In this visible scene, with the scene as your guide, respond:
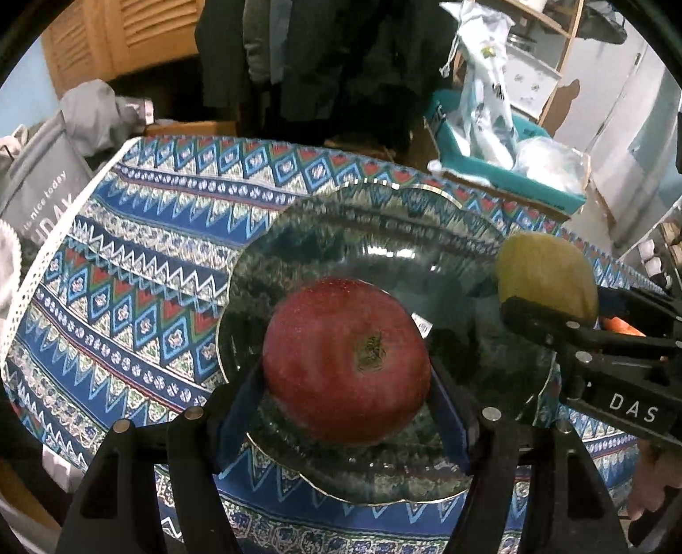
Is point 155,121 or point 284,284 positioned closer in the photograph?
point 284,284

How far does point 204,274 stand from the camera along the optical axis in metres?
0.23

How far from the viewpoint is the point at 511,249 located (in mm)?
138

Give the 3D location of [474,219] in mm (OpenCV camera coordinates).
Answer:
(117, -51, 215)

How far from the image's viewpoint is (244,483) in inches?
5.49

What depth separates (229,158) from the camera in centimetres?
27.8

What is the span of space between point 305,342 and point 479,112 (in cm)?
51.4

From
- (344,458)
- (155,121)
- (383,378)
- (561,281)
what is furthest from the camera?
(155,121)

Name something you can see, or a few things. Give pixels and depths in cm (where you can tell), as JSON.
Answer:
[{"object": "glass plate", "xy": [343, 237]}, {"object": "red apple", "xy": [345, 359], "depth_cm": 8.1}]

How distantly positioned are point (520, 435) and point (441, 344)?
15.3 centimetres

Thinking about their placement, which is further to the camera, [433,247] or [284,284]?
[433,247]

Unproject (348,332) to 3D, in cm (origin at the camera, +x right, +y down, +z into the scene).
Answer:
(0.2, 1.7, 8.4)

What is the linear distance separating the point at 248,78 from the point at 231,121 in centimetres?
21.1

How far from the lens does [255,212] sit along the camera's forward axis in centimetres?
25.9

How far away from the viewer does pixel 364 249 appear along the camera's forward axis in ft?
0.76

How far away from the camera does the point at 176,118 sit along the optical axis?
0.60m

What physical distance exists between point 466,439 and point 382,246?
189 mm

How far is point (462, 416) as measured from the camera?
0.225 feet
